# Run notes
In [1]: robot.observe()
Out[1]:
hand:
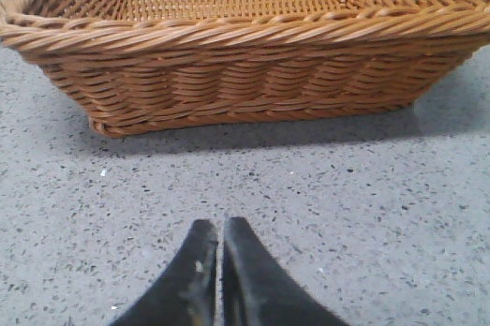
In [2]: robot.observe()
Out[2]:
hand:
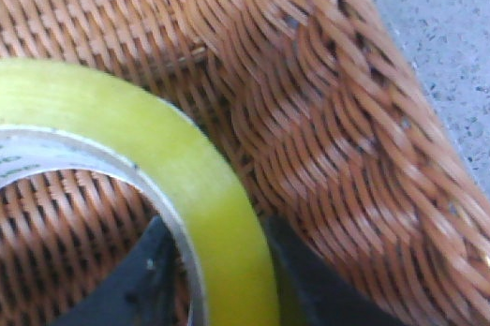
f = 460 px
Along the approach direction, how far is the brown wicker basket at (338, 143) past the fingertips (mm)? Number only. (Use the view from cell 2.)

24

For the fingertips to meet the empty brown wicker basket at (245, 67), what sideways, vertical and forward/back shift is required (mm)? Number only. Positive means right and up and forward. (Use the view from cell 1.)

14, 32, 103

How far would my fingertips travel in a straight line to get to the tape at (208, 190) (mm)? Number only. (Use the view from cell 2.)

31

